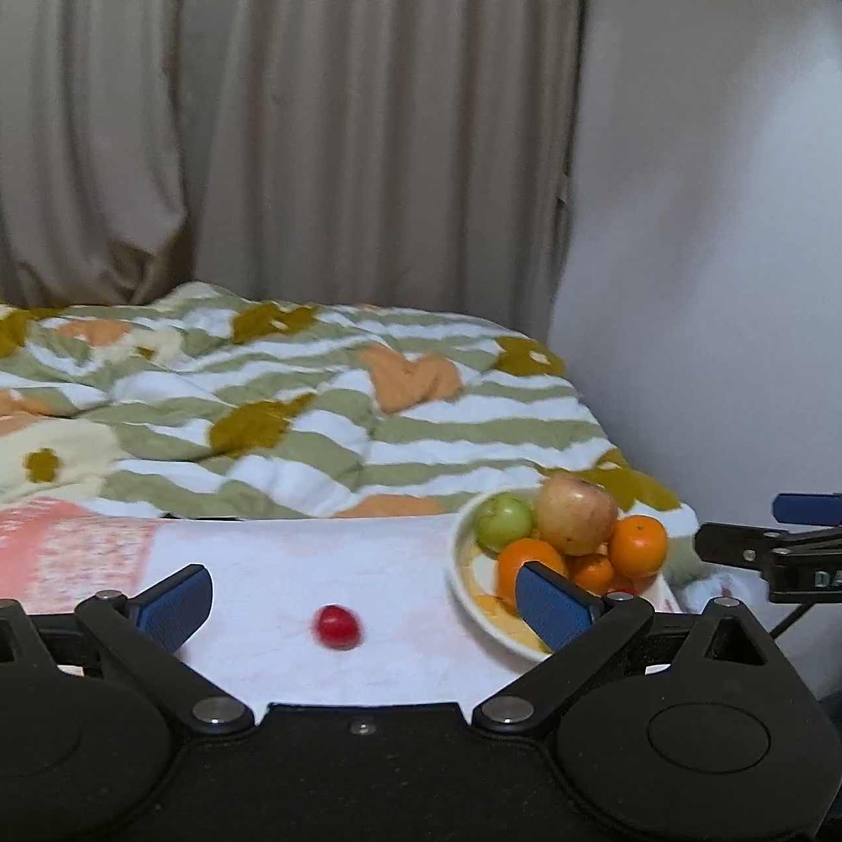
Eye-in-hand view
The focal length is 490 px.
Check whether the loose red cherry tomato measures more than 15 millimeters from side to side.

Yes.

Next, the distance between the loose red cherry tomato at (337, 626) and the striped flowered quilt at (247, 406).

625 millimeters.

What's the camera depth reading for the loose red cherry tomato?

339 millimeters.

What distance separates the striped flowered quilt from the camera?

891 millimeters.

